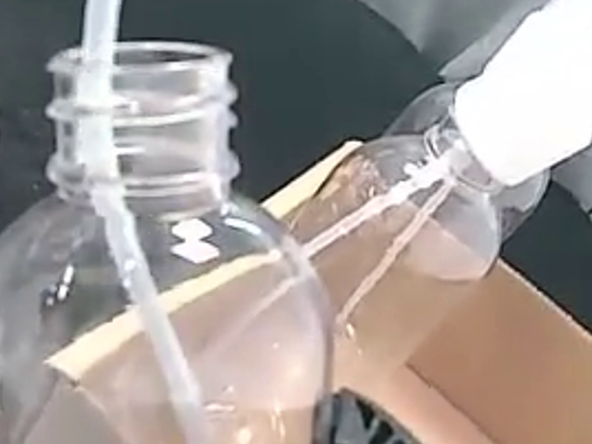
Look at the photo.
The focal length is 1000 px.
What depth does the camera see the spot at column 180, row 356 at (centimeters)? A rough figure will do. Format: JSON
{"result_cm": 11}
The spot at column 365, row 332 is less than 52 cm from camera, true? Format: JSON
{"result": true}
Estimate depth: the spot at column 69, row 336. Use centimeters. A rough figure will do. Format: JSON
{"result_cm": 11}
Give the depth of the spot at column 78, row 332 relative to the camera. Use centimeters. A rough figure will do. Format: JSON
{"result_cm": 11}
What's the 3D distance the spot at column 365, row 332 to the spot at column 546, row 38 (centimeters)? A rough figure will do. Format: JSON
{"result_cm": 8}
